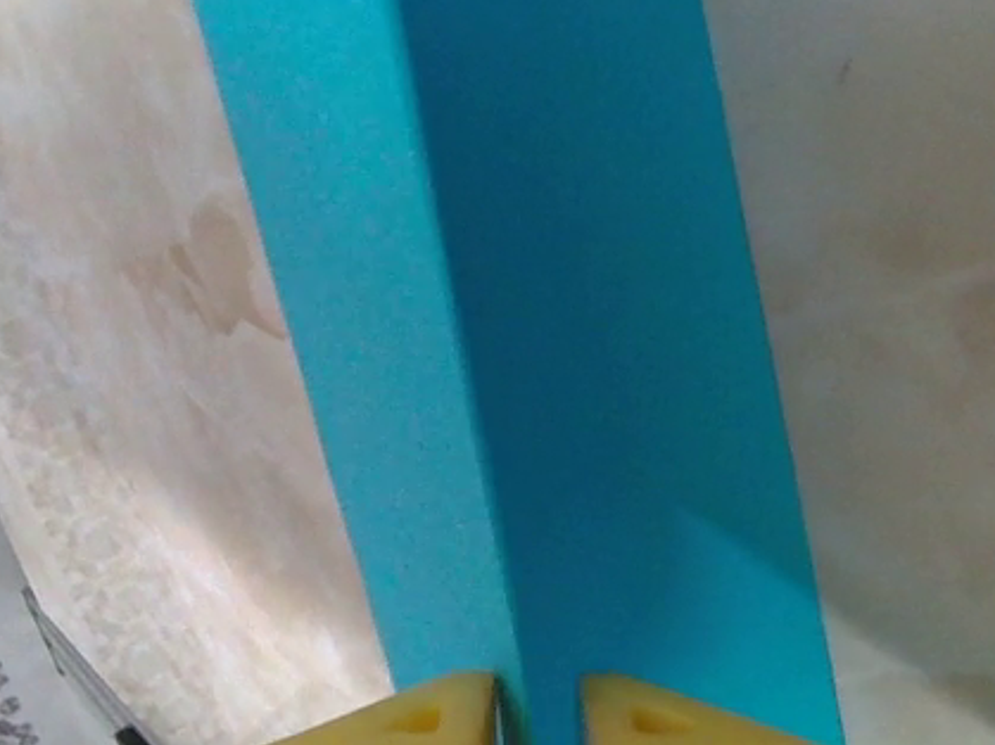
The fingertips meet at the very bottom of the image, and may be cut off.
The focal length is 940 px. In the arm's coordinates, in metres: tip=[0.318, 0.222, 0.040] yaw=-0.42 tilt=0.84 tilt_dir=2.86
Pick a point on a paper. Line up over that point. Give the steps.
Paper: pixel (533, 262)
Where the gripper would land: (538, 718)
Error right in the image ≈ -0.006 m
Error up in the image ≈ 0.047 m
Image right, in the arm's axes = (cos(yaw), sin(yaw)) = (cos(-0.42), sin(-0.42)) = (0.913, -0.408)
Image up, in the arm's axes = (-sin(yaw), cos(yaw)) = (0.408, 0.913)
Move = error right * image right + error up * image up = -0.006 * (0.913, -0.408) + 0.047 * (0.408, 0.913) = (0.014, 0.045) m
Target = tip + move = (0.318, 0.222) + (0.014, 0.045) = (0.332, 0.267) m
Length of the move = sqrt(0.014^2 + 0.045^2) = 0.047 m
Lined up to begin with (within 0.02 m)? 0.047 >= 0.02, so no
